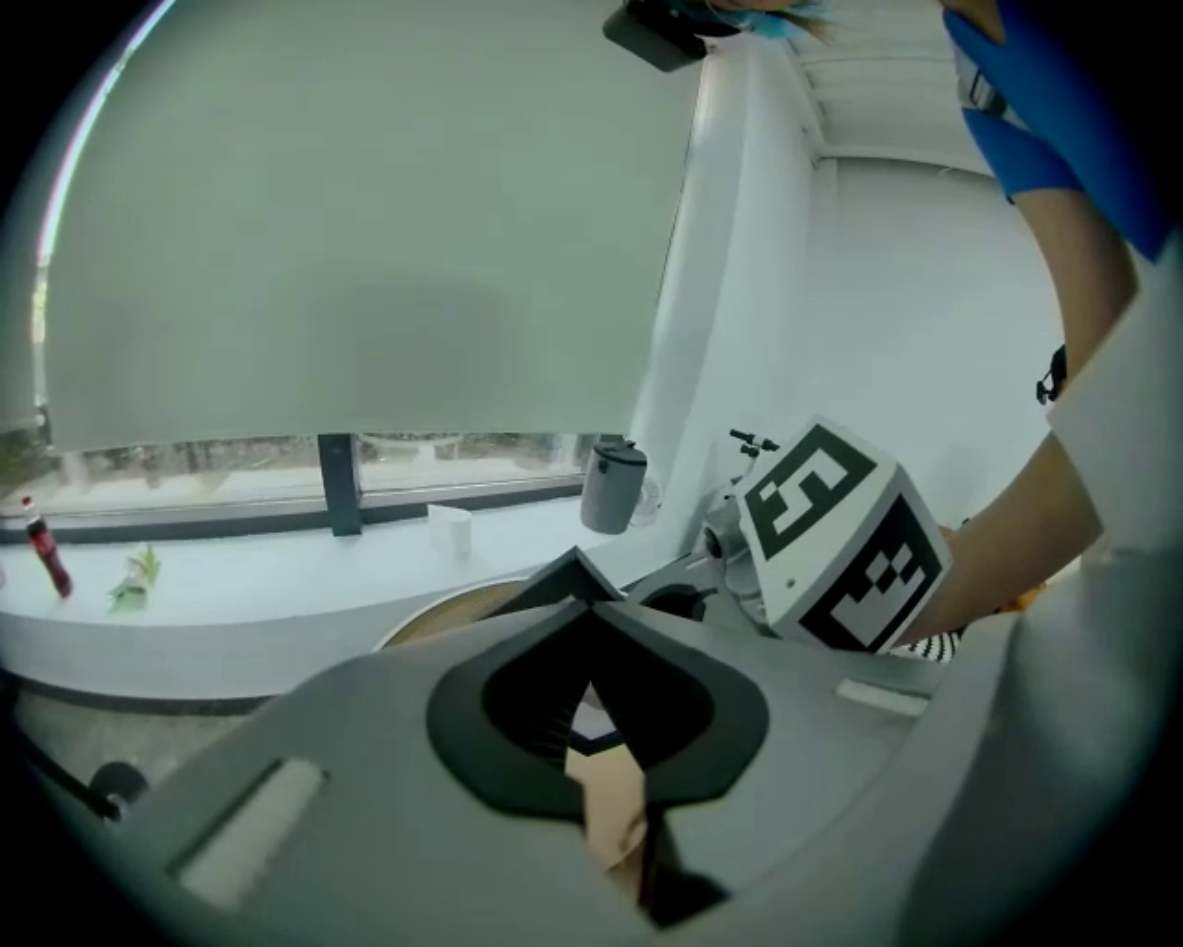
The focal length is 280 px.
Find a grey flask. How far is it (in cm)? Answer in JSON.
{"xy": [616, 487], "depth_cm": 92.1}
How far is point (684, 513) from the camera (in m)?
1.246
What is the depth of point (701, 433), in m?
1.065
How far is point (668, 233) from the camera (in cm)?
84.7
